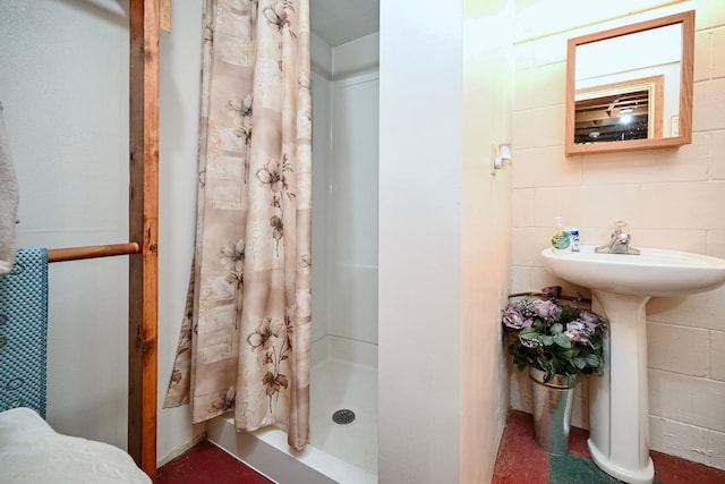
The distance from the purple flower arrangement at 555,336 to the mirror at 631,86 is 97 cm.
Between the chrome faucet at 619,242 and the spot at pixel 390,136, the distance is 97 cm.
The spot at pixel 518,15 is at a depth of 154 cm.
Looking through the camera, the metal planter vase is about 135 cm away.
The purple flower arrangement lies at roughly 130 cm from the camera.
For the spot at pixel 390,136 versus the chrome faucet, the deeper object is the chrome faucet.
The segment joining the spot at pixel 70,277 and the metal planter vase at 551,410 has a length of 168 cm.
